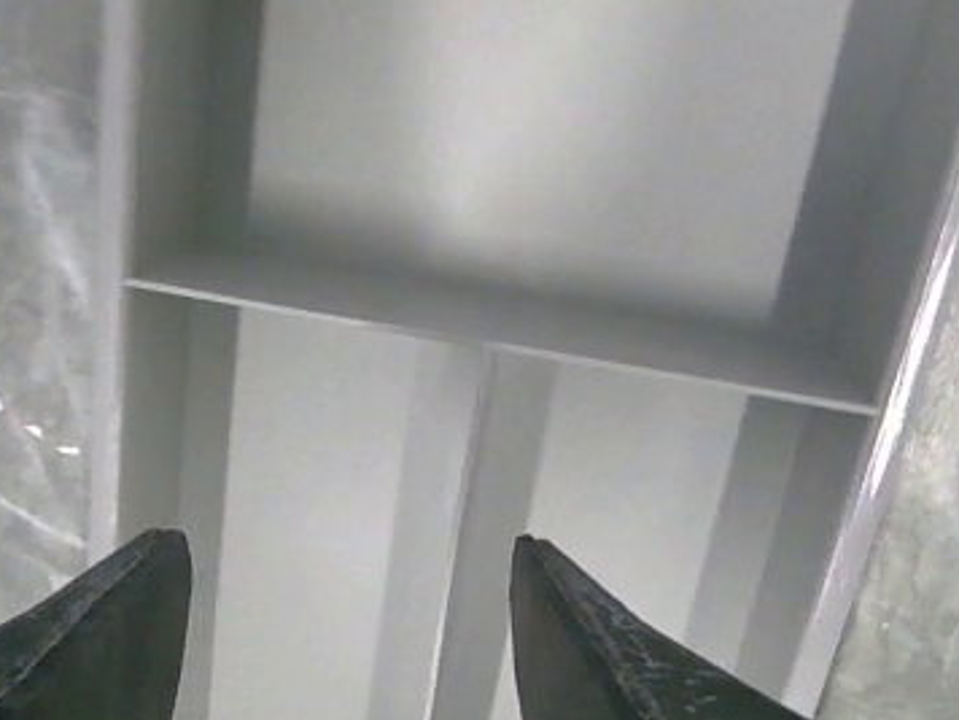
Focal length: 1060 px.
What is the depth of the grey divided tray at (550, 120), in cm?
19.0
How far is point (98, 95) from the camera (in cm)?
21.4
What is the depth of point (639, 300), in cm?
21.1
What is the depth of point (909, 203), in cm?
18.1
